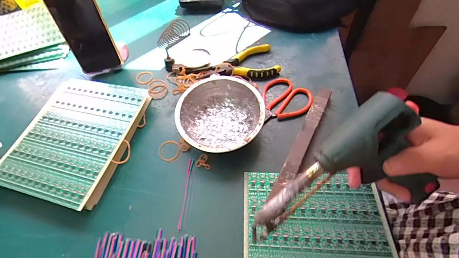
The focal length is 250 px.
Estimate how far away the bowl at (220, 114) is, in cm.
37.3
